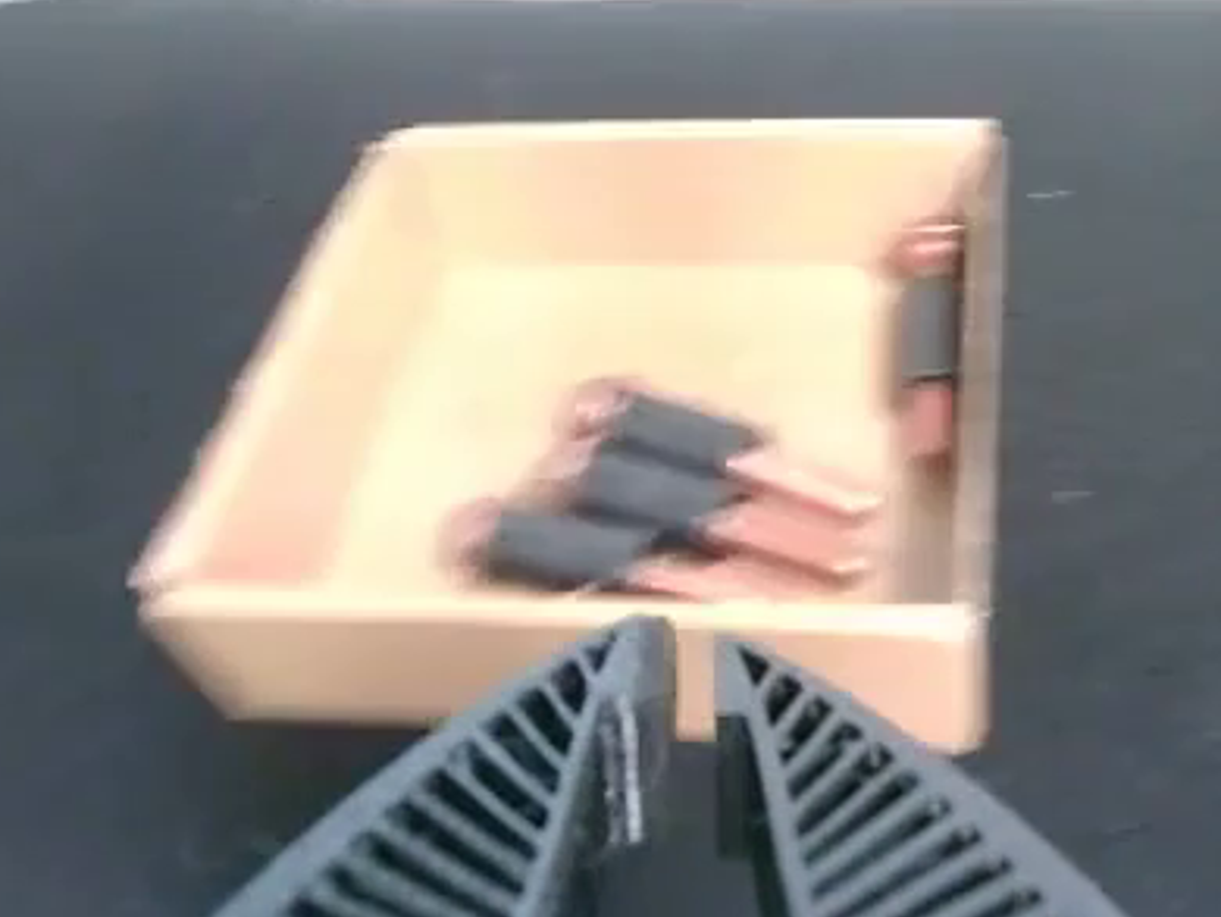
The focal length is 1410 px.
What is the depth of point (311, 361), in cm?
33.1
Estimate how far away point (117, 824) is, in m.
0.28
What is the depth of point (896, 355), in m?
0.35
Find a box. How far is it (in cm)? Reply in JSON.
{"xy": [489, 267], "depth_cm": 39.1}
